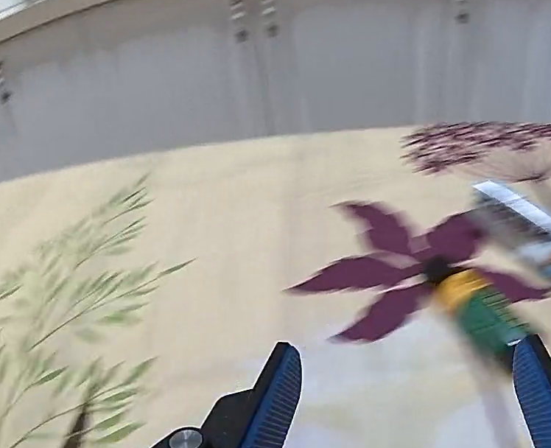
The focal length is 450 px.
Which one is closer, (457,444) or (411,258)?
(457,444)

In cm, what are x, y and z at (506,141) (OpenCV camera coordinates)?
(18.6, -7.0, 33.0)

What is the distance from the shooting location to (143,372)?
0.216 m

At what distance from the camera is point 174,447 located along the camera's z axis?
0.079 metres

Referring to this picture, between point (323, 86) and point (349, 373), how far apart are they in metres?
0.954

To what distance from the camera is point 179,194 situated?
13.78 inches

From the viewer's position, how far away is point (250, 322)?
230 mm

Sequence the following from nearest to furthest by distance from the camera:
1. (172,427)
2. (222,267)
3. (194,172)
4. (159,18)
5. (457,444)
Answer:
(457,444), (172,427), (222,267), (194,172), (159,18)

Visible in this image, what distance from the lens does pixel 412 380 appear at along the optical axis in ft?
0.600

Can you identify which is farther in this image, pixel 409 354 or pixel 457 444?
pixel 409 354

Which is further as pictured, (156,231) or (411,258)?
(156,231)

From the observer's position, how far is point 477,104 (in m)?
1.048

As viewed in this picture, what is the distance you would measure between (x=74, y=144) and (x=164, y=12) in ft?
1.472

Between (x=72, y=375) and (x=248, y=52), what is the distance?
0.926 m

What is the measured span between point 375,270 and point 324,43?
0.870 metres

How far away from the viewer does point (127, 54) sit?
102.8cm

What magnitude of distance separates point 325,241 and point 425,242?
60 millimetres

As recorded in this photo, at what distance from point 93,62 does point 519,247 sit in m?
1.108

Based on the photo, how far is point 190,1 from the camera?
0.947 m

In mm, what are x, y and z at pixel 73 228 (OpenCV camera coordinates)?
(-169, 3, 346)

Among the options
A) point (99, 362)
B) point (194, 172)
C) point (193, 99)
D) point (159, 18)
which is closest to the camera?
point (99, 362)

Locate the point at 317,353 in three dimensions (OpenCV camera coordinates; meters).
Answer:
(0.018, 0.060, 0.206)

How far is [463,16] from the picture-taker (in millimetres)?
914
